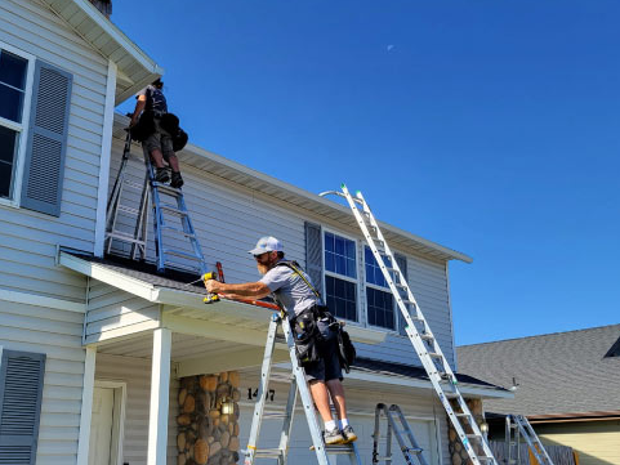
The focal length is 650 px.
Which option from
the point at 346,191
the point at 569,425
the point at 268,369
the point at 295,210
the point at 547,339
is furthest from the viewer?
the point at 547,339

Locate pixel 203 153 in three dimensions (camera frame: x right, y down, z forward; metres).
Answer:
(-1.48, -1.09, 8.90)

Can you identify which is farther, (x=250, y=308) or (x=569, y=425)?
(x=569, y=425)

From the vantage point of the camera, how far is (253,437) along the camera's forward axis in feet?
14.5

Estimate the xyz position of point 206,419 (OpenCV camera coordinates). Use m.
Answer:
(-1.19, 2.15, 7.44)

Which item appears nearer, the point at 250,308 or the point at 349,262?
the point at 250,308

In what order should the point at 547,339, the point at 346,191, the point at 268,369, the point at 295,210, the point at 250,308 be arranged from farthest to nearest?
the point at 547,339, the point at 295,210, the point at 346,191, the point at 250,308, the point at 268,369

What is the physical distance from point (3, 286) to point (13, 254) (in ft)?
1.03

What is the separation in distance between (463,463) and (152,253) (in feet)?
25.6

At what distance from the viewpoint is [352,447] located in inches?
172

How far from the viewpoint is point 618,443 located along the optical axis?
1485 centimetres

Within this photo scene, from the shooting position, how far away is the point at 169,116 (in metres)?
7.76

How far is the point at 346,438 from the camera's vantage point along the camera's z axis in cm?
421

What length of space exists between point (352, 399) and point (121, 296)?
588cm

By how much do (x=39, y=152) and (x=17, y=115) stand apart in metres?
0.43

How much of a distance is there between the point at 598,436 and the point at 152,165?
12636mm

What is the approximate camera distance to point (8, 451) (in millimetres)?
5215

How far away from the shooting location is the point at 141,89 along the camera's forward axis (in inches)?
297

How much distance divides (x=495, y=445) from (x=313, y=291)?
11508 millimetres

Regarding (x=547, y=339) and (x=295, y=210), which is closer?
(x=295, y=210)

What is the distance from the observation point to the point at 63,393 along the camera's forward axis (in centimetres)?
575

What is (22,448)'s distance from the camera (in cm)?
531

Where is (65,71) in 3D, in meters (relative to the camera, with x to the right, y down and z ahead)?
(-2.54, -1.67, 6.64)
